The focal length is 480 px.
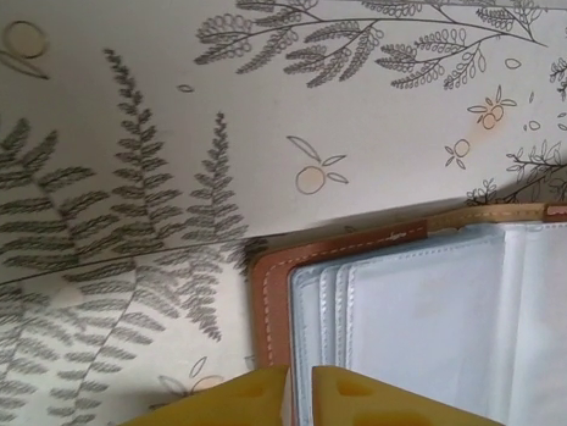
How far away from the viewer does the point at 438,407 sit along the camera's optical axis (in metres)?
0.071

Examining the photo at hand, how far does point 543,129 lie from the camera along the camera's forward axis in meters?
0.158

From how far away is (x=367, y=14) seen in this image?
124mm

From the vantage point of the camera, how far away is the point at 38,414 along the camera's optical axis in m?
0.120

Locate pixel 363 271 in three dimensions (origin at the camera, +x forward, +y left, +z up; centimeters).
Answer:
(12.9, -2.2, -1.6)

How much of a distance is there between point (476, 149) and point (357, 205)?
0.147 feet

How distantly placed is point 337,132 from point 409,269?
0.142ft

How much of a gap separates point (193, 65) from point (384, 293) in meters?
0.079

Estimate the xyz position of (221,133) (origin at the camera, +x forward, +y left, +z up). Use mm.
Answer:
(118, 15, 20)

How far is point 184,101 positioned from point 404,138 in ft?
0.210

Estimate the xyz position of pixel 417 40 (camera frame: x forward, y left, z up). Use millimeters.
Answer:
(131, -37, 48)

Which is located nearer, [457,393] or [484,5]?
[484,5]

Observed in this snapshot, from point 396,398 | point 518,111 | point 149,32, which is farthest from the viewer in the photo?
point 518,111

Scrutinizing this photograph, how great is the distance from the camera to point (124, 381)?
0.414ft

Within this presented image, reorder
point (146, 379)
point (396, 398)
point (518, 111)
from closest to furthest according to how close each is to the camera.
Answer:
point (396, 398)
point (146, 379)
point (518, 111)

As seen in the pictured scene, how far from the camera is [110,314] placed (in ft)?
0.393

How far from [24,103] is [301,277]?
0.254 feet

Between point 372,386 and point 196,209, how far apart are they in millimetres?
63

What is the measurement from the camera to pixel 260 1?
0.113 m

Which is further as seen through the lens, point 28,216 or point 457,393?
point 457,393

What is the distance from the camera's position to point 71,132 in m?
0.106

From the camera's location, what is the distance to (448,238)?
143 millimetres

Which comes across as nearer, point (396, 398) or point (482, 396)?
point (396, 398)
